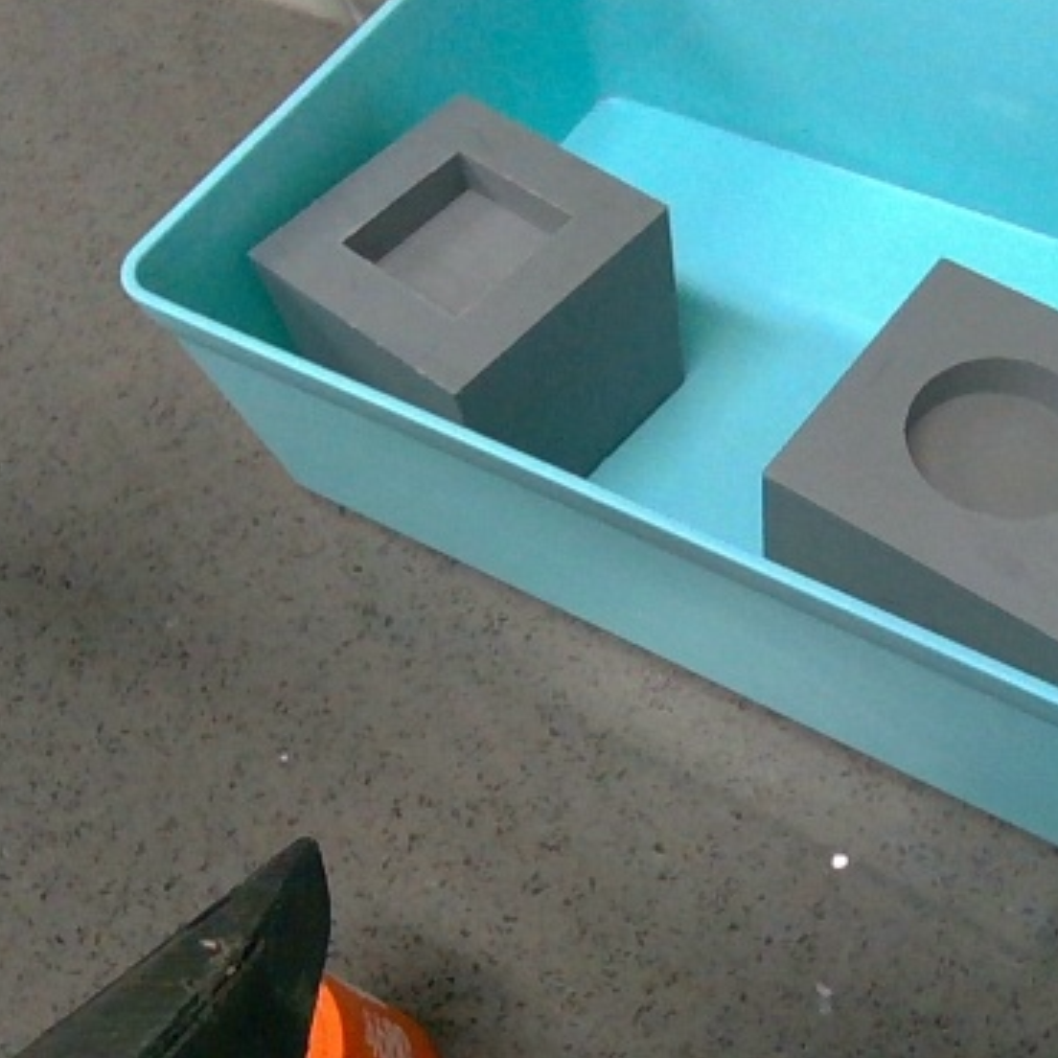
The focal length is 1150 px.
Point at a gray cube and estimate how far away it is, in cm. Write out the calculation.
Pixel: (484, 277)
Edge pixels: (327, 193), (677, 384)
Size in pixels = √((677 − 327)² + (384 − 193)²) = 399 px
True size ≈ 12.7 cm
Distance from the camera = focal length × true size / size in pixels = 1150 × 12.7 / 399 = 36.6 cm
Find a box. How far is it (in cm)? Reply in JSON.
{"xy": [855, 96], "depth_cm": 42.2}
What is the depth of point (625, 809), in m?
0.336
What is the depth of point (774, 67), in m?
0.432
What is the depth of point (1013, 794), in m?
0.301
